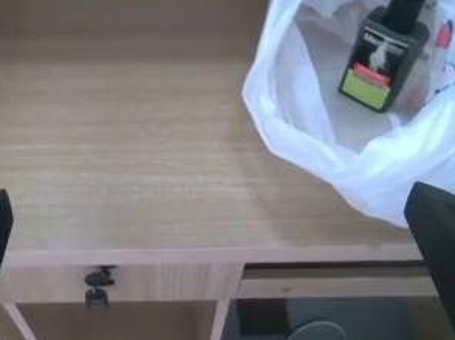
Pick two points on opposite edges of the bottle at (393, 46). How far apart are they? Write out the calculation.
True span ~ 6.4 cm
Edges: (359, 31), (416, 57)
Span in the image = sqrt((416 - 359)**2 + (57 - 31)**2) = 63 px
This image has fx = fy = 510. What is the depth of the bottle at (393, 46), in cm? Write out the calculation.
Depth = focal length * true span / span in the image = 510 * 6.4 / 63 = 51.8 cm
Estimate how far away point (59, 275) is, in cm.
54.1
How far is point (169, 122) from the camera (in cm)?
57.2
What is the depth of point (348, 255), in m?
0.493
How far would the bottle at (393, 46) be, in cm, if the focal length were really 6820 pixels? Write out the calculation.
Depth = focal length * true span / span in the image = 6820 * 6.4 / 63 = 692.8 cm
